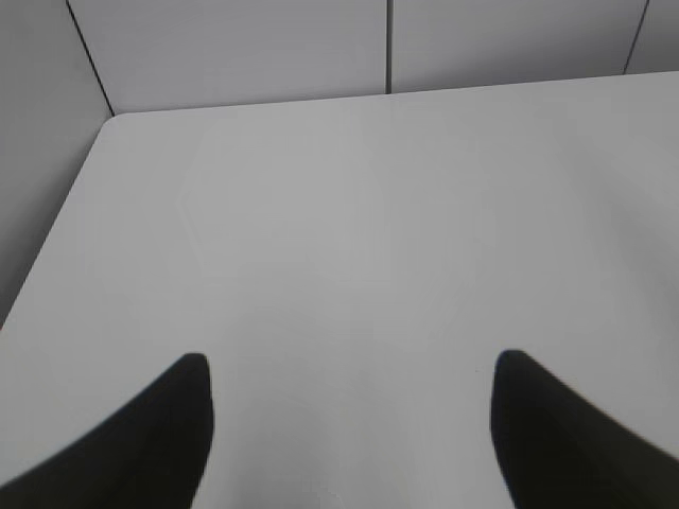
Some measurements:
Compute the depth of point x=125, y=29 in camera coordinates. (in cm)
roughly 64.1cm
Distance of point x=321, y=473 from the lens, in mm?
roughly 342mm
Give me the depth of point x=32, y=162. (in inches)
roughly 21.6in
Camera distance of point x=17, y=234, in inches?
roughly 20.5in
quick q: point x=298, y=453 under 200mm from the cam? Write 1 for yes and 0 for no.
0
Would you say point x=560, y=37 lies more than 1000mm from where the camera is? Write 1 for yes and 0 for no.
0
